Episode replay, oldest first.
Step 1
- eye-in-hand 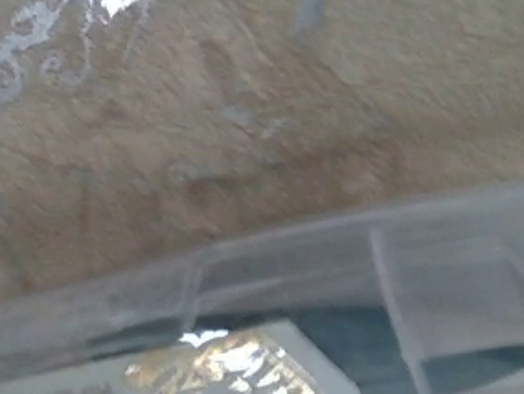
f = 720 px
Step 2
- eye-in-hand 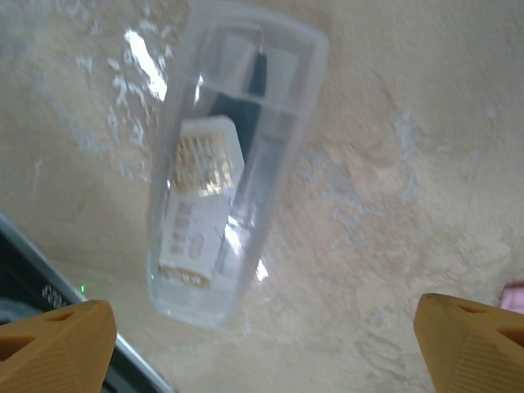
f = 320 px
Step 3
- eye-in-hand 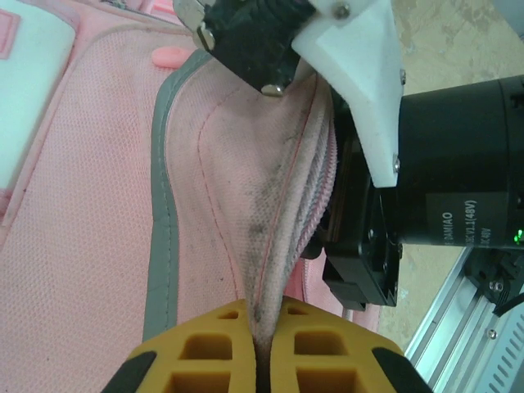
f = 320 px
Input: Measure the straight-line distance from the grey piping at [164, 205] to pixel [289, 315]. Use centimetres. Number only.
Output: 10.8
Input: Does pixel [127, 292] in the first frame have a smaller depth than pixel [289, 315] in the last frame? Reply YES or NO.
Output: NO
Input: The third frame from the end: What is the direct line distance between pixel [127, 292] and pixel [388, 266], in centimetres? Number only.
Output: 4.1
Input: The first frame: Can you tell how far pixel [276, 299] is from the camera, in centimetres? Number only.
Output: 10.5
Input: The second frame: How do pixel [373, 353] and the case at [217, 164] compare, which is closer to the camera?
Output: case at [217, 164]
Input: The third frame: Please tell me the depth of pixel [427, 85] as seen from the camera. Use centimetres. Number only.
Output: 38.1
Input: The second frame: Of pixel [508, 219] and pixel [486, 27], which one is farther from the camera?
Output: pixel [508, 219]
